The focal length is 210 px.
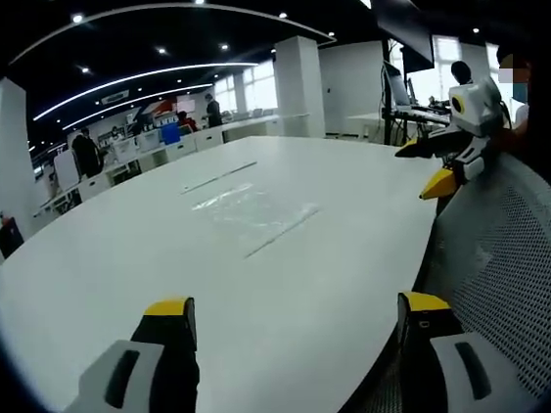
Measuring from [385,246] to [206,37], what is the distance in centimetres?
525.2

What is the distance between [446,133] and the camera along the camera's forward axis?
0.220m

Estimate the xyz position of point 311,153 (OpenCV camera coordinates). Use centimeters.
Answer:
(13.9, -20.8, 78.1)

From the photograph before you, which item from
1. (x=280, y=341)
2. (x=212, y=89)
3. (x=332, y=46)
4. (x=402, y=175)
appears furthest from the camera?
(x=212, y=89)

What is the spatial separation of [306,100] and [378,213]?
427.6 centimetres

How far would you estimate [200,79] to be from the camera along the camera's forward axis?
213.02 inches

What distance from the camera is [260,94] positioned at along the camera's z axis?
5354mm

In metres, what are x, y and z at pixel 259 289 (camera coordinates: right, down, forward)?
(-0.021, 0.101, 0.239)

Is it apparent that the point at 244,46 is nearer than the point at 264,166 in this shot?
No

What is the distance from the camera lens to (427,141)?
0.842 ft

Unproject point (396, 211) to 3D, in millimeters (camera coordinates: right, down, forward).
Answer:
(223, 11, 336)

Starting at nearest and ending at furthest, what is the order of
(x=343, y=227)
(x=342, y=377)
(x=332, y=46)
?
1. (x=342, y=377)
2. (x=343, y=227)
3. (x=332, y=46)

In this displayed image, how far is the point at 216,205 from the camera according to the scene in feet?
1.573

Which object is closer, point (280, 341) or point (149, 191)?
point (280, 341)

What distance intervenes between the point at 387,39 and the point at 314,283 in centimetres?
117.7

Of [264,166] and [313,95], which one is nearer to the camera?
[264,166]

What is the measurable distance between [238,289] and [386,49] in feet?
3.932

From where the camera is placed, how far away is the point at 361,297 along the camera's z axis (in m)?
0.201

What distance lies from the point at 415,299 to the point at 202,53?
233.14 inches

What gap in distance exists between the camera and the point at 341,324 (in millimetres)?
177

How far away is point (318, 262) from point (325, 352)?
128 millimetres

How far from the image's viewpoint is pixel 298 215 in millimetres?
379

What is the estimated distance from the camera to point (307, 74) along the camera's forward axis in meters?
3.801
